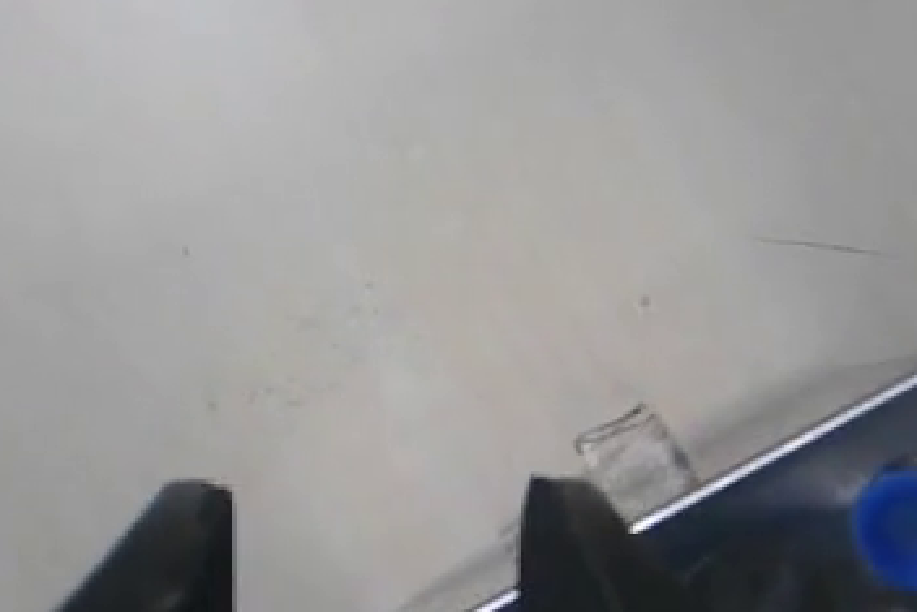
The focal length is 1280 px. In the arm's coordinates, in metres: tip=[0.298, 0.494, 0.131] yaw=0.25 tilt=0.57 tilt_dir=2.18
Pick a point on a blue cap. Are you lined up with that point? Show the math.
Blue cap: pixel (913, 516)
Spot straight below the gripper: (517, 509)
Gap right in the picture ≈ 0.051 m
Gap up in the picture ≈ 0.006 m
Picture right, in the arm's axes = (cos(yaw), sin(yaw)) = (cos(0.25), sin(0.25)) = (0.969, 0.247)
Picture up, in the arm's axes = (-sin(yaw), cos(yaw)) = (-0.247, 0.969)
Move = gap right × picture right + gap up × picture up = 0.051 × (0.969, 0.247) + 0.006 × (-0.247, 0.969) = (0.048, 0.018) m
Target = tip + move = (0.298, 0.494) + (0.048, 0.018) = (0.346, 0.512) m
Distance to move = √(0.048² + 0.018²) = 0.051 m
Lined up (within 0.02 m)? 0.051 ≥ 0.02, so no
